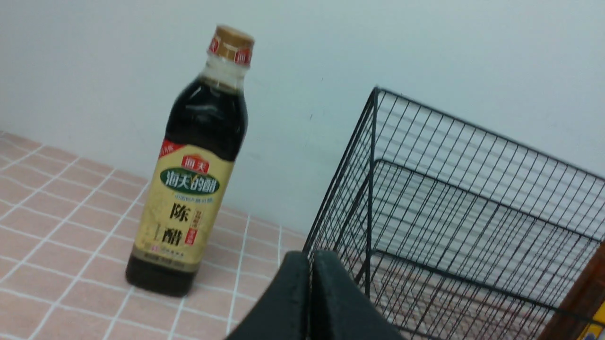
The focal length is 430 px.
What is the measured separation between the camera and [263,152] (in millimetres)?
595

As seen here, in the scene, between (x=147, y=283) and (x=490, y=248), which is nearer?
(x=147, y=283)

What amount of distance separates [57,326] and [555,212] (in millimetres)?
656

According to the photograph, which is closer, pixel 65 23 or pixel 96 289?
pixel 96 289

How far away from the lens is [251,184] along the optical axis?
61.4 centimetres

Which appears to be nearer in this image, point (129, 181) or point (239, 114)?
point (239, 114)

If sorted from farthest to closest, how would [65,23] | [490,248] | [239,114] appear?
1. [490,248]
2. [65,23]
3. [239,114]

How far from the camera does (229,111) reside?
360 mm

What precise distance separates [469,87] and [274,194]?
0.305 metres

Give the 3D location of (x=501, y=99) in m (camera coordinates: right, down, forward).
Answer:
(0.265, -0.102, 0.577)

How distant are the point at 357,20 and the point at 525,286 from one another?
50.8 centimetres

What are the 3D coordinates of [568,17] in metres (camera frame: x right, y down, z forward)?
(0.331, -0.199, 0.538)

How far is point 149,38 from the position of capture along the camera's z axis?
1.748 feet

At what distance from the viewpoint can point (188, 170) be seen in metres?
0.374

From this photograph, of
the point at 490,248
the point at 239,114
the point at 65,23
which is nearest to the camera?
the point at 239,114

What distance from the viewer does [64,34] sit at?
1.738ft

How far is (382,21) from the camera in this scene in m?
0.528

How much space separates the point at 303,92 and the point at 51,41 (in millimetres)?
320

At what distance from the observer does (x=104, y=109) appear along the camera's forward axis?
1.870 ft

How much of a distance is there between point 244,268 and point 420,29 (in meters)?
0.366

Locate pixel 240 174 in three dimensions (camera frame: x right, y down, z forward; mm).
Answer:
(-92, -2, 608)

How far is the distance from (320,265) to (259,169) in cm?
50.8

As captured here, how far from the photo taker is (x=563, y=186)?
2.079ft
